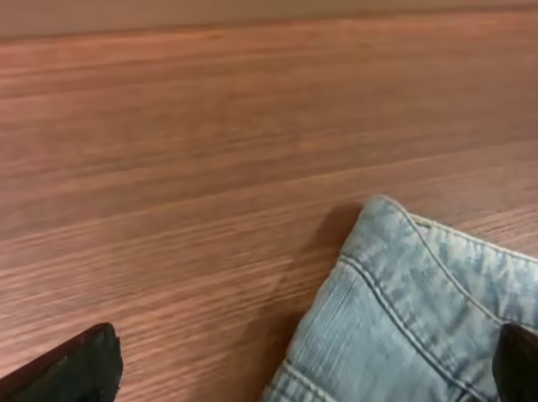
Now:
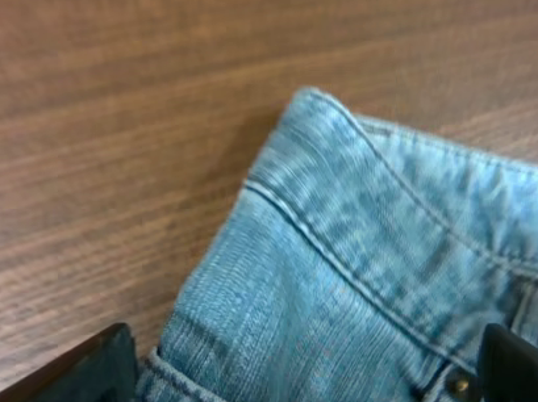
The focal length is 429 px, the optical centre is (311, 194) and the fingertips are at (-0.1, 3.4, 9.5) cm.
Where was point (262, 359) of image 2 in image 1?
[349, 376]
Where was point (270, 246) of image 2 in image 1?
[359, 301]
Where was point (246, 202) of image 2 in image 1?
[344, 271]
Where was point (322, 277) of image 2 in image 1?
[384, 325]
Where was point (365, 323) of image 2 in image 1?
[410, 360]
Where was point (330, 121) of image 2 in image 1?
[397, 220]
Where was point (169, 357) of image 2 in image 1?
[295, 367]
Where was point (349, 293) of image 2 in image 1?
[401, 338]
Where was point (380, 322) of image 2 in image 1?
[420, 360]
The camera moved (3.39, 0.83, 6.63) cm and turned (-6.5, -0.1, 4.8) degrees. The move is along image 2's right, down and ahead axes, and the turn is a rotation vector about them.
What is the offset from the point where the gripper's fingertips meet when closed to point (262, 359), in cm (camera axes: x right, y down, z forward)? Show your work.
In image 1: (349, 376)
Lens distortion: small
Corrected for the turn = (349, 376) rotated by (6.5, 0.1, -4.8) degrees = (361, 317)
Shift in x = 361 - 262 = 99 px
Pixels from centre = 361 - 311 = 50 px
Depth = (focal length * move right - pixels from centre * move ahead) / shift = (429 * 3.39 - 50 * 6.63) / 99 = (1454.31 - 331.5) / 99 = 1122.81 / 99 = 11.3 cm
Right of the camera = (x - centre x) * depth / focal length = (262 - 311) * 11.3 / 429 = -1.3 cm
Down from the camera = (y - centre y) * depth / focal length = (359 - 194) * 11.3 / 429 = 4.3 cm
Offset = (right, down, depth) - fingertips = (-1.3, 4.3, 11.3) - (-0.1, 3.4, 9.5) = (-1.2, 0.9, 1.8) cm
Between the fingers? maybe
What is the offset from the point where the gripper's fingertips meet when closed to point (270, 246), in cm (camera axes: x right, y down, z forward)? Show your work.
In image 1: (359, 301)
Lens distortion: small
Corrected for the turn = (359, 301) rotated by (6.5, 0.1, -4.8) degrees = (365, 246)
Shift in x = 365 - 270 = 95 px
Pixels from centre = 365 - 311 = 54 px
Depth = (focal length * move right - pixels from centre * move ahead) / shift = (429 * 3.39 - 54 * 6.63) / 95 = (1454.31 - 358.02) / 95 = 1096.29 / 95 = 11.5 cm
Right of the camera = (x - centre x) * depth / focal length = (270 - 311) * 11.5 / 429 = -1.1 cm
Down from the camera = (y - centre y) * depth / focal length = (246 - 194) * 11.5 / 429 = 1.4 cm
Offset = (right, down, depth) - fingertips = (-1.1, 1.4, 11.5) - (-0.1, 3.4, 9.5) = (-1.0, -2.0, 2.0) cm
Between the fingers? no
